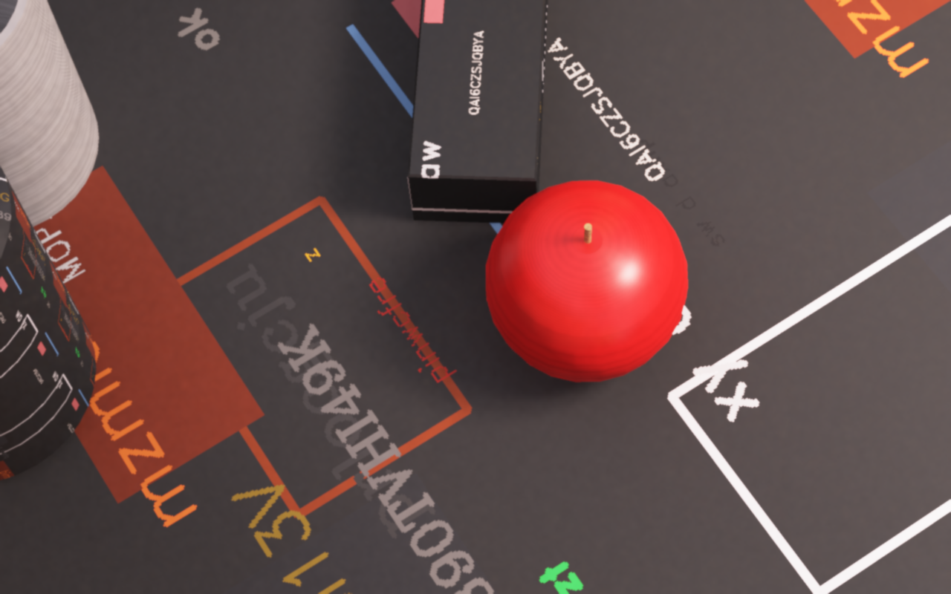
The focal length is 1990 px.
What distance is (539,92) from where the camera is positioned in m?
0.73

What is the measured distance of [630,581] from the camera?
686 millimetres

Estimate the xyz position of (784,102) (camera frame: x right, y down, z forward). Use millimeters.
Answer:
(118, -75, 762)

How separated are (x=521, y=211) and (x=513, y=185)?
0.104ft

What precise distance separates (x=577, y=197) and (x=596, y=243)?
0.02 m

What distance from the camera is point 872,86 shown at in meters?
0.76

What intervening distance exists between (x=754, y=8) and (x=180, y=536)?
0.30 metres

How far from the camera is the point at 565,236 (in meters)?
0.67

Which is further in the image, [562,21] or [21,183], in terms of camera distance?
[562,21]

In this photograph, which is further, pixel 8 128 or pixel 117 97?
pixel 117 97

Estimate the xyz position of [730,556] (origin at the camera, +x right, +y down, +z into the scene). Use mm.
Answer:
(88, 90, 689)

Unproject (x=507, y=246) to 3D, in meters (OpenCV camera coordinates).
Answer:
(0.011, -0.017, 0.680)

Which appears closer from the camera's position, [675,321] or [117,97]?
[675,321]

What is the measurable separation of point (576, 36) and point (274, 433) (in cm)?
19.8

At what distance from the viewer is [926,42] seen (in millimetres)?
771

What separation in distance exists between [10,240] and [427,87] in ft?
0.60

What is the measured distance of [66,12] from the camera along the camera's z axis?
2.596 feet

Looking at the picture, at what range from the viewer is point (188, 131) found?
0.77 meters

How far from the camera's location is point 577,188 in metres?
0.68

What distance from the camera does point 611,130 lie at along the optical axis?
0.76 meters

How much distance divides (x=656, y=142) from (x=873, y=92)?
0.09m
